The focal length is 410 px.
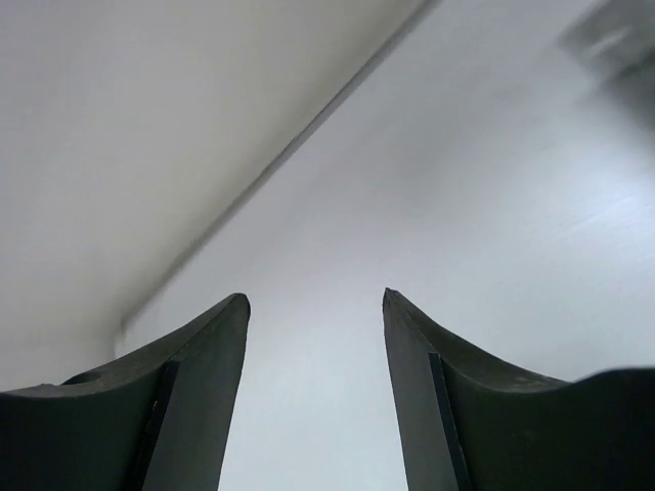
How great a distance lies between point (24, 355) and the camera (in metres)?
0.737

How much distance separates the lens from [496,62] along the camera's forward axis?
314 millimetres

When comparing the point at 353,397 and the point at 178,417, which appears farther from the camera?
the point at 353,397

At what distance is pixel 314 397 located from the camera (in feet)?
1.380

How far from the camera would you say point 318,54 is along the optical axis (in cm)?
41.4

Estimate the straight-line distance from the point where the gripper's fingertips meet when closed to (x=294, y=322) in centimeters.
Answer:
31.3

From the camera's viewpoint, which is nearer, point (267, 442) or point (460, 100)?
point (460, 100)

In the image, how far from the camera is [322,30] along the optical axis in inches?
15.36

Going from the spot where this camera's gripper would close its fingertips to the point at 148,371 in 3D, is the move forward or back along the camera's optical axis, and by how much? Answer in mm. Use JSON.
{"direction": "back", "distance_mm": 72}

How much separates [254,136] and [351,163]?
5.77 inches

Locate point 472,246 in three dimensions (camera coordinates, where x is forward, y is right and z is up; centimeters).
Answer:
(31.5, 11.1, 0.2)

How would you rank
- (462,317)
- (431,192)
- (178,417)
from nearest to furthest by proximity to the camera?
(178,417)
(462,317)
(431,192)

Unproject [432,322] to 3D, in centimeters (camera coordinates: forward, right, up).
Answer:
(10.9, 2.8, -2.0)

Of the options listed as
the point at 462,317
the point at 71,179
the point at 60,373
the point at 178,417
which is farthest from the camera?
the point at 60,373

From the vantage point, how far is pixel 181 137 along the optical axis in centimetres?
45.8

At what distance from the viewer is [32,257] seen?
0.566 metres

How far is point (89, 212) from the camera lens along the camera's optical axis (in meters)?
0.520

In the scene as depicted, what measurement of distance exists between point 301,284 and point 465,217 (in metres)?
0.202

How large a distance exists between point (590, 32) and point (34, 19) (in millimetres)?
400

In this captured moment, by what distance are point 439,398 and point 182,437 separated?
0.054m

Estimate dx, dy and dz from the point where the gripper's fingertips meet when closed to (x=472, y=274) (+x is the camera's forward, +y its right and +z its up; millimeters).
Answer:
(163, 116, -1)

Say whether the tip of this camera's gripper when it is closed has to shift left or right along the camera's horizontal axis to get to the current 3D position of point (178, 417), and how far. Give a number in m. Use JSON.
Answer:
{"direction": "left", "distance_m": 0.026}

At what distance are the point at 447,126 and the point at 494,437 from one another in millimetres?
325

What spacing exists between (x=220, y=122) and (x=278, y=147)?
0.308 feet

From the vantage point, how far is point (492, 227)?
30.5 centimetres

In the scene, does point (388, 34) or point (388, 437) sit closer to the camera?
point (388, 437)

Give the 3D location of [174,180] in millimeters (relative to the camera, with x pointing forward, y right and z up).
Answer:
(519, -199, 87)
